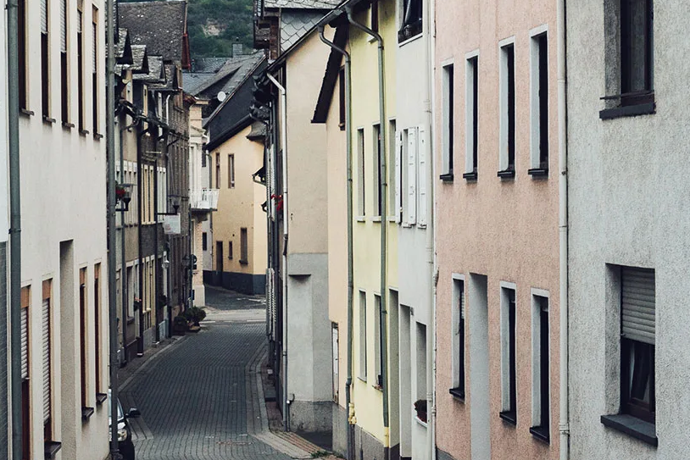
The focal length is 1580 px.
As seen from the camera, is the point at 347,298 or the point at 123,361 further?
the point at 123,361

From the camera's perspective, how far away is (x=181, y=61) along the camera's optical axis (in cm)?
6913

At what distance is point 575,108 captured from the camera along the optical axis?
15457mm

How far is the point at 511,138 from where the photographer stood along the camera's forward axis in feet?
60.9

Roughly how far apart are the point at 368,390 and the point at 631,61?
15608 millimetres

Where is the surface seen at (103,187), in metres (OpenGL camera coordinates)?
(-3.32, 0.58, -21.65)

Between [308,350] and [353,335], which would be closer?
[353,335]

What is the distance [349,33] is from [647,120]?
653 inches

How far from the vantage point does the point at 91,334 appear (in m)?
20.0

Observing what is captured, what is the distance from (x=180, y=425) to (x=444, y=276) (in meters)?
15.8

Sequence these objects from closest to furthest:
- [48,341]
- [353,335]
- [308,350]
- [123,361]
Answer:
[48,341] < [353,335] < [308,350] < [123,361]

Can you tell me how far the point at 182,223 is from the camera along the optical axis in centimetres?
6760

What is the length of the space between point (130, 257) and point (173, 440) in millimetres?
15137

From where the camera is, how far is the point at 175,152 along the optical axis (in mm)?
65208

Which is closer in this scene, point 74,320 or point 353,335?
point 74,320

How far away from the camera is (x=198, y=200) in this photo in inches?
2932

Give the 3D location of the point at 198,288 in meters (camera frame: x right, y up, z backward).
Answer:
(-7.11, -2.85, -76.68)

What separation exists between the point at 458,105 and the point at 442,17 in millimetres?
1565

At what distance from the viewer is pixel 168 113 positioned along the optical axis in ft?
204

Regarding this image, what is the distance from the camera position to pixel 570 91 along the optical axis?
1560 cm

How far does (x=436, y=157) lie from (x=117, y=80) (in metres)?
23.7

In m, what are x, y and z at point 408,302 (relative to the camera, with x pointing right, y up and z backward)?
(1.00, -1.13, -24.97)

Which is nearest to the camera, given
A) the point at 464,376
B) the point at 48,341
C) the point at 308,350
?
the point at 48,341
